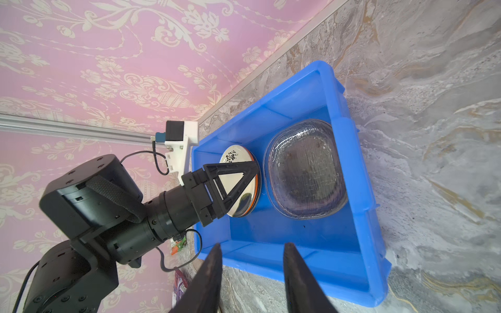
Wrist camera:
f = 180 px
Q: Which side of the flower-marked cream plate at pixel (235, 153) is the blue plastic bin at pixel (340, 244) on in the image, left or right?
A: right
Q: Tell me: is the flower-marked cream plate at pixel (235, 153) closer to or farther from the camera than the blue plastic bin at pixel (340, 244)?
A: farther
Q: Regarding the picture, is the flower-marked cream plate at pixel (235, 153) down or up from the blue plastic bin at pixel (340, 244)?
A: up
